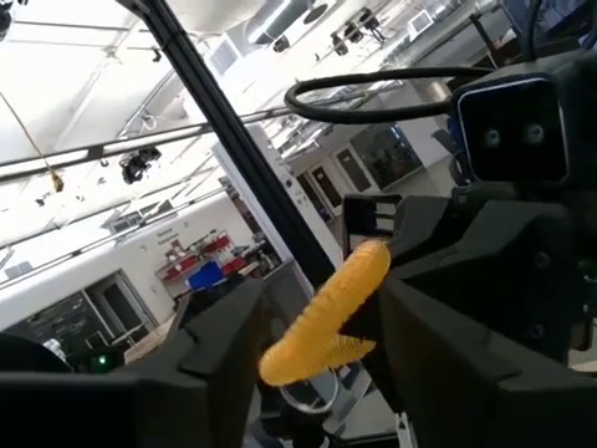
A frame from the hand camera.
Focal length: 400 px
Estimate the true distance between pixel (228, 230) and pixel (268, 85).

1.863 meters.

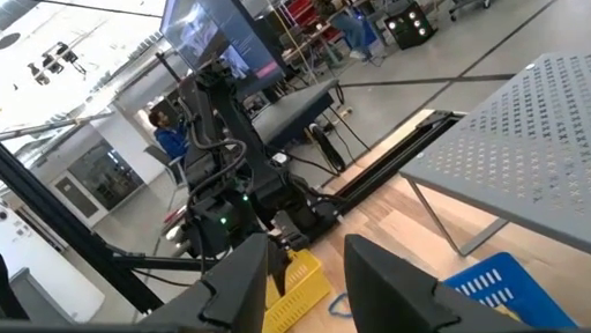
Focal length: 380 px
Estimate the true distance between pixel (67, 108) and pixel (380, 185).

4.190 meters.

